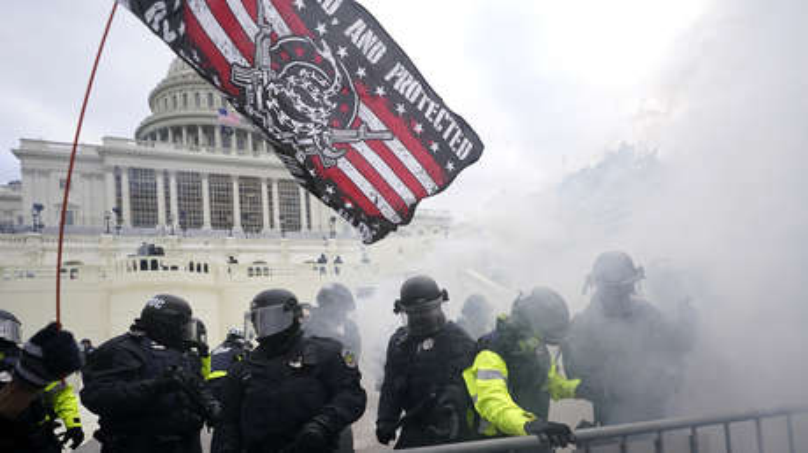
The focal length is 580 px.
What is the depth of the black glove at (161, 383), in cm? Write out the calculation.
Opposite edges: (143, 387), (179, 381)
Real size: about 20.4 cm
Size in pixels = sqrt((179 - 143)^2 + (387 - 381)^2) = 36 px
Depth = focal length * real size / size in pixels = 580 * 20.4 / 36 = 328.7 cm
